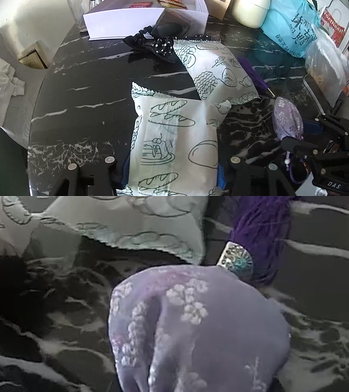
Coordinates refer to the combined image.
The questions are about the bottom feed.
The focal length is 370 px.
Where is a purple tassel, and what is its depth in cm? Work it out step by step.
Position in the image: (265, 216)
Endpoints: (233, 215), (287, 233)
Size in the image = √((287 − 233)² + (233 − 215)²) = 57 px
Real size ≈ 2.8 cm
Depth = focal length × real size ÷ size in the image = 370 × 2.8 ÷ 57 = 18.2 cm
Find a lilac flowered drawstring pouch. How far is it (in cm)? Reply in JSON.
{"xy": [193, 343], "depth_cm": 10.2}
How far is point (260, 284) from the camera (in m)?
0.161
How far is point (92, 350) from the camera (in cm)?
15.4
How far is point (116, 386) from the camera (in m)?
0.107
